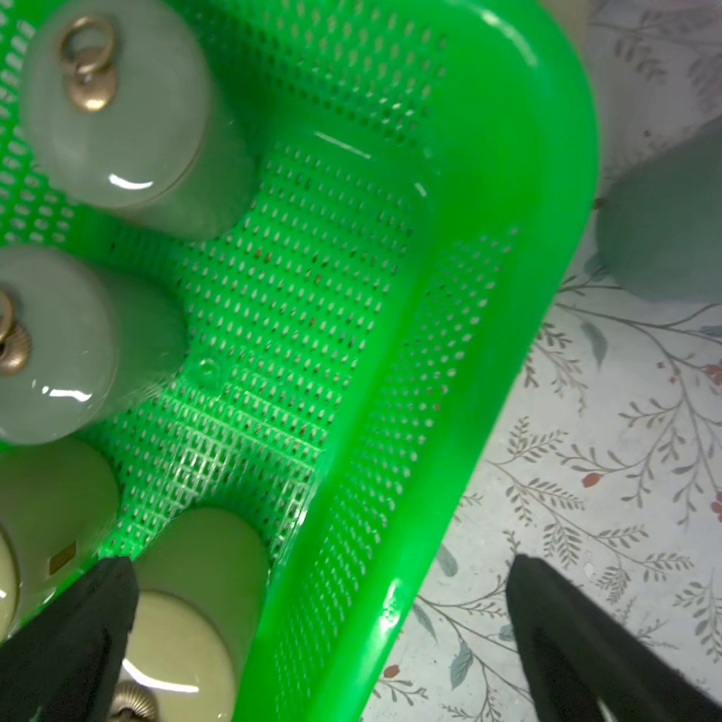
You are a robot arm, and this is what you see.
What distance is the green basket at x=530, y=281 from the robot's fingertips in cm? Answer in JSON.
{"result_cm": 12.2}
